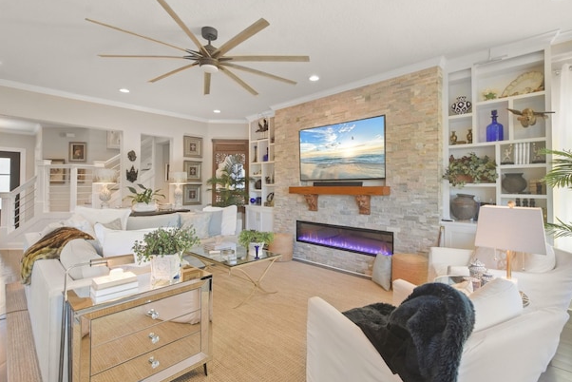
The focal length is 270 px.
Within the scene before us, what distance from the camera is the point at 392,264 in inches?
137

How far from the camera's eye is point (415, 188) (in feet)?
11.9

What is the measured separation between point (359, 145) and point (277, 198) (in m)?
1.98

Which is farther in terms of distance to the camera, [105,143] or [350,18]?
[105,143]

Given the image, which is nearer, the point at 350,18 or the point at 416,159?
the point at 350,18

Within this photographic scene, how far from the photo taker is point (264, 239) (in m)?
3.26

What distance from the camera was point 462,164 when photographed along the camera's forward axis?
339 centimetres

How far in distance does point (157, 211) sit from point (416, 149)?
4.41 metres

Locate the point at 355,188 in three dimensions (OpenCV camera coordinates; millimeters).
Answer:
(1045, -36, 4074)

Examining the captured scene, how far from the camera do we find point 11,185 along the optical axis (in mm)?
7535

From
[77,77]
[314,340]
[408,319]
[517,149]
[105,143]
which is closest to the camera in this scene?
[408,319]

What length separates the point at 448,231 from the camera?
133 inches

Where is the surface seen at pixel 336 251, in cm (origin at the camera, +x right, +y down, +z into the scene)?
(84, 99, 448)

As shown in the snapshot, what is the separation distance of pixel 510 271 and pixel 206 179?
602cm

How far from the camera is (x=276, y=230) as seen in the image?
5.48m

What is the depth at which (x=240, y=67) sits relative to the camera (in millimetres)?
2600

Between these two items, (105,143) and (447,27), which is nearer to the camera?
(447,27)

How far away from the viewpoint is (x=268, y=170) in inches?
239

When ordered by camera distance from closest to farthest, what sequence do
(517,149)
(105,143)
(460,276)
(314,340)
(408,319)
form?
(408,319)
(314,340)
(460,276)
(517,149)
(105,143)

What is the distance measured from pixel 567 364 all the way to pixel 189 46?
4508 mm

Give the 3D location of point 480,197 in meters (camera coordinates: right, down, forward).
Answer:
(2.53, 0.08, 3.53)

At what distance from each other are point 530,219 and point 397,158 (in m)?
2.12

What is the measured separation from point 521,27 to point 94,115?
21.0 feet
